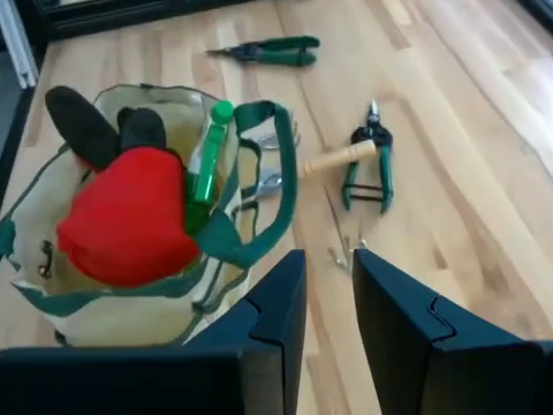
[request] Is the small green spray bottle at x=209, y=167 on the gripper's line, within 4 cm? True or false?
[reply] false
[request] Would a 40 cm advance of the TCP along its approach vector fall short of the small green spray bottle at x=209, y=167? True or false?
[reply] false
